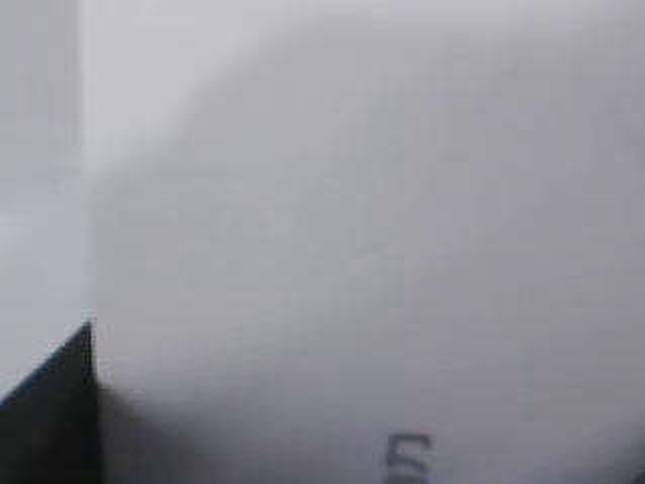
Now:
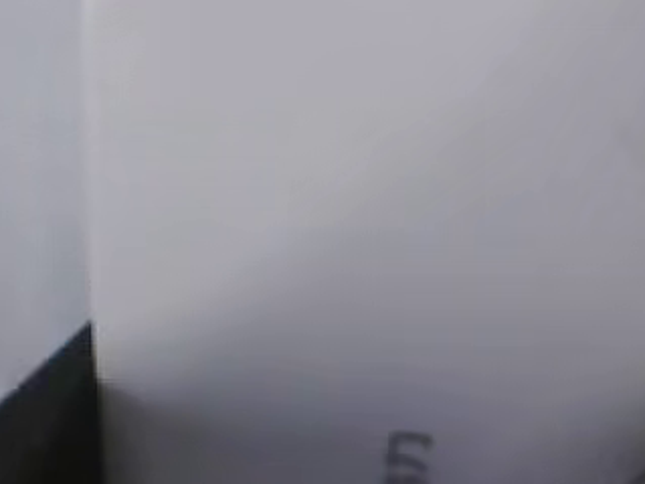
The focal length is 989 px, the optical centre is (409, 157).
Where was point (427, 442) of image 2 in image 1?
moved
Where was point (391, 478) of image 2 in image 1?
moved
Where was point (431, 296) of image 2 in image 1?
out of view
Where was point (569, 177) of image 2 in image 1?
out of view
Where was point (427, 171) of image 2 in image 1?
out of view
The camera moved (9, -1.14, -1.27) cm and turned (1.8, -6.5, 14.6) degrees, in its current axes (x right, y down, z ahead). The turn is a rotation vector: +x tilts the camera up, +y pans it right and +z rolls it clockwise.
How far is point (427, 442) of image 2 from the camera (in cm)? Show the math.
Same point in image 1: it moved, so can't triangulate
Estimated depth ~ 9.7 cm
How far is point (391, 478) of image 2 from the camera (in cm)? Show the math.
Same point in image 1: it moved, so can't triangulate
Estimated depth ~ 9.8 cm
